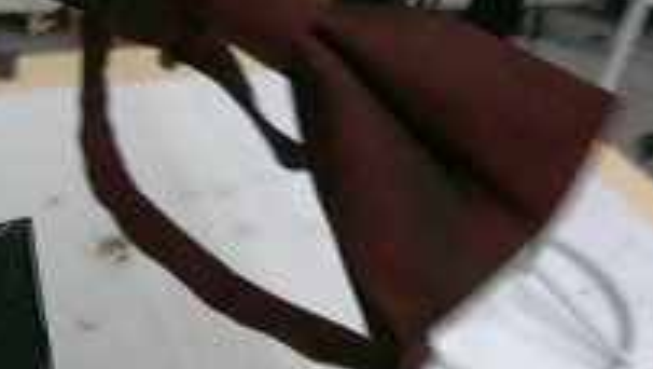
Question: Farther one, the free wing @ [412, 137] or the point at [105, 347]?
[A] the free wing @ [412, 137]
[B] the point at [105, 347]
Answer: [B] the point at [105, 347]

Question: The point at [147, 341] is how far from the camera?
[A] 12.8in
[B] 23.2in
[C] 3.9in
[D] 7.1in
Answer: [A] 12.8in

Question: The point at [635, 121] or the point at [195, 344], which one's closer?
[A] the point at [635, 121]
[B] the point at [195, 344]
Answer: [B] the point at [195, 344]

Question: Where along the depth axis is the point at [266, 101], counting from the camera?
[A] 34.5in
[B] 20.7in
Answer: [B] 20.7in

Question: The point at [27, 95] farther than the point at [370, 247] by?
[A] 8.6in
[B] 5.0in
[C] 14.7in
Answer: [C] 14.7in

